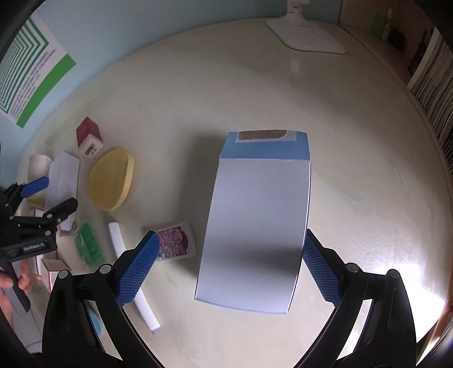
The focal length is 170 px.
I'm curious how wide the pale blue carton is. [millimeters]
About 58 mm.

Compute the norm of the vector from the pale blue carton at (254,226) to the yellow sponge at (110,179). [millimeters]
That's roughly 166 mm.

The pale blue carton — depth (millimeters)?
It's roughly 95 mm from the lens.

